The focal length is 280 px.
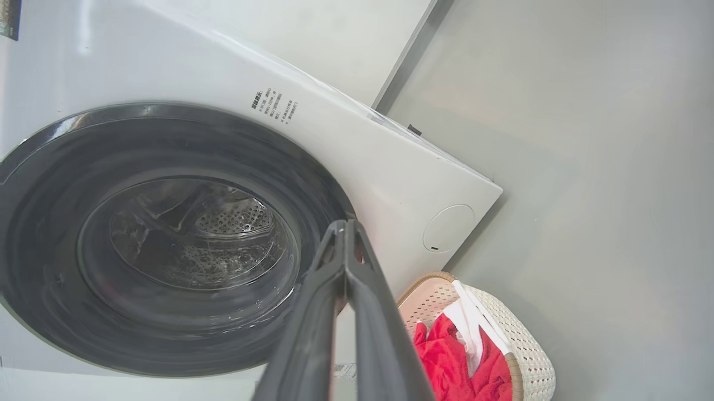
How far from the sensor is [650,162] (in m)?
0.358

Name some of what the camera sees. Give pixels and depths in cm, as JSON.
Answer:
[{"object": "basket", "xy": [530, 357], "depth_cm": 35.0}]

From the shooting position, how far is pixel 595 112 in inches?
17.22

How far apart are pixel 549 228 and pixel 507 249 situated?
0.258ft

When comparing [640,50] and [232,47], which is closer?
[232,47]

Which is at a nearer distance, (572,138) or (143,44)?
(143,44)

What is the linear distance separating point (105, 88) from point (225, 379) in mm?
547

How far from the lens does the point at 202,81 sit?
0.975 feet

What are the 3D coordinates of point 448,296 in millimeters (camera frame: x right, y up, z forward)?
(162, -131, 490)

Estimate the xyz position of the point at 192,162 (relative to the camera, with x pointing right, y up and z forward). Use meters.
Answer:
(-0.204, 0.075, 0.341)

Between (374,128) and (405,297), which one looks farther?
(405,297)

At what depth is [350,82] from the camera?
0.923 meters

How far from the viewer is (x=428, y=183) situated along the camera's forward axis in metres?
0.458

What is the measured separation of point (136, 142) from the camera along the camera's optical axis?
30.3 centimetres

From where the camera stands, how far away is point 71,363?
43.7 centimetres

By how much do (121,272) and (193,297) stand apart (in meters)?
0.120

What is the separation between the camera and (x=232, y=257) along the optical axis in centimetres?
49.6

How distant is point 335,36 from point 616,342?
961 mm
